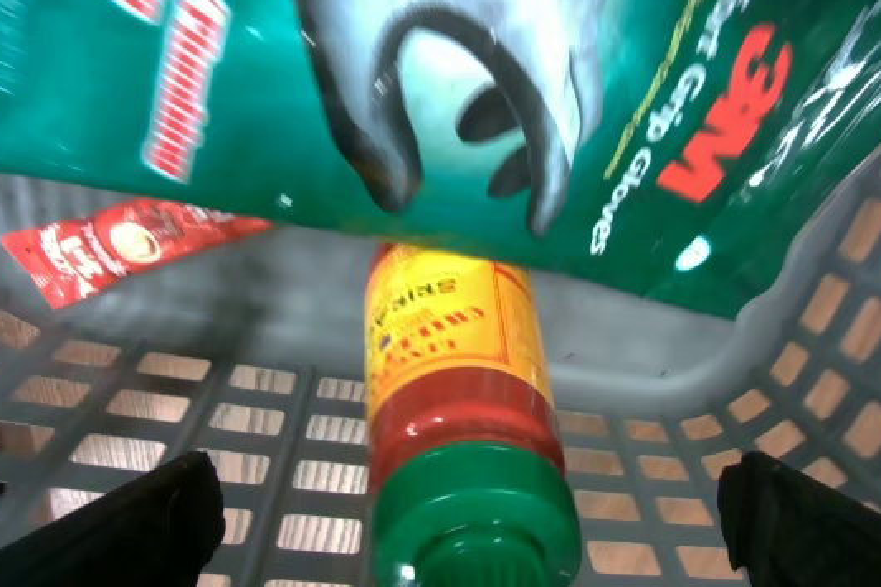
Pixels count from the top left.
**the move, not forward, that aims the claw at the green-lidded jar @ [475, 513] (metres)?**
right 0.000 m, then down 0.004 m

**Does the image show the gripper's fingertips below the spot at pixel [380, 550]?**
no

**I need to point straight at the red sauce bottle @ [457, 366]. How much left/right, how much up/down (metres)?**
left 0.004 m, then up 0.004 m

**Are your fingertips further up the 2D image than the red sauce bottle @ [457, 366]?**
no

